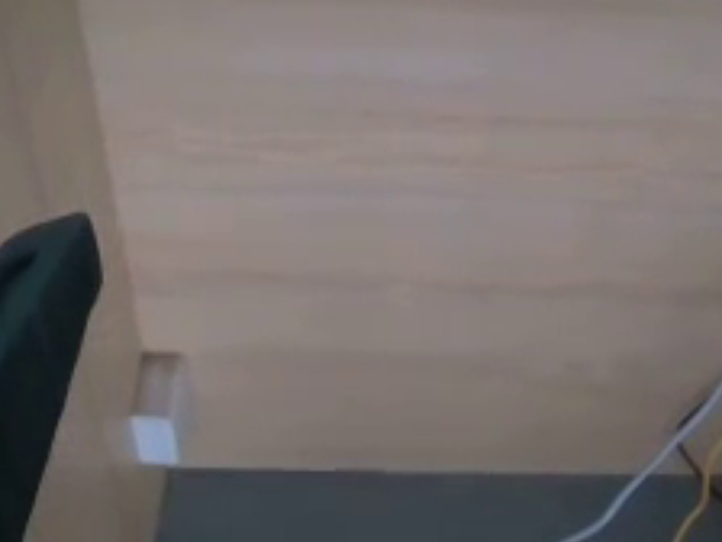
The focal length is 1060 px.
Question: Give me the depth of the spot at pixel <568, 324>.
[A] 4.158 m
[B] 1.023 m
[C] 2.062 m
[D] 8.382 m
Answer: [B]

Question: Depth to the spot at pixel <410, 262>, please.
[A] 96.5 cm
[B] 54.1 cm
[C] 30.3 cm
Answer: [A]

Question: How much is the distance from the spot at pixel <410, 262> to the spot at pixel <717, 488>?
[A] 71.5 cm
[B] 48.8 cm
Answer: [B]

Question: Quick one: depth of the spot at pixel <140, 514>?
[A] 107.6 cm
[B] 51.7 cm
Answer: [A]

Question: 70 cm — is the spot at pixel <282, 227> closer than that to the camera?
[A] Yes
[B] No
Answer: [B]

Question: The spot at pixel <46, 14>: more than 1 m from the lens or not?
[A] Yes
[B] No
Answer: [B]

